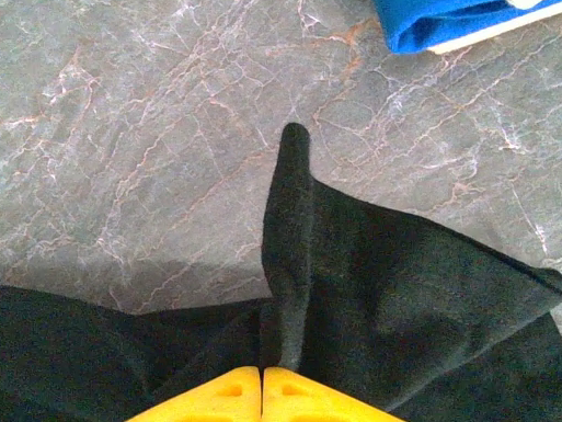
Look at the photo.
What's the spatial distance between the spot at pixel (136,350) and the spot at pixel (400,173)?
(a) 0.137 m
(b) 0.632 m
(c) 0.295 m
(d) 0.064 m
(a)
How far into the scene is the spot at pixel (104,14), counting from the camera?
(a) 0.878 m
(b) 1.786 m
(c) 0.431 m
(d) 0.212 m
(d)
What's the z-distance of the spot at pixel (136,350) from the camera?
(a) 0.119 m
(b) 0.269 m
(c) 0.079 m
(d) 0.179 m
(d)
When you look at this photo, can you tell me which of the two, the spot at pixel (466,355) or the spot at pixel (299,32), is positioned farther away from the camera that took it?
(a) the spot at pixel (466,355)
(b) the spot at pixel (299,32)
(b)
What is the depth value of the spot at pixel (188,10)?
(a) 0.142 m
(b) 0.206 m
(b)
